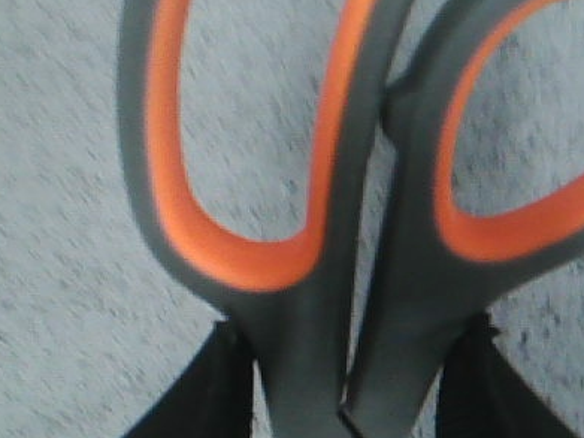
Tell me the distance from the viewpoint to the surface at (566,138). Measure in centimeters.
24.1 cm.
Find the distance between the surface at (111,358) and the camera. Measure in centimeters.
31.8 cm.
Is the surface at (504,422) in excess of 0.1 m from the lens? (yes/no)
No.
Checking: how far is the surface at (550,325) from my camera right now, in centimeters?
24.4 cm.
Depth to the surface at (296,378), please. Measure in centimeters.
11.2 cm.
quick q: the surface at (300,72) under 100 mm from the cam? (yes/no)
No.
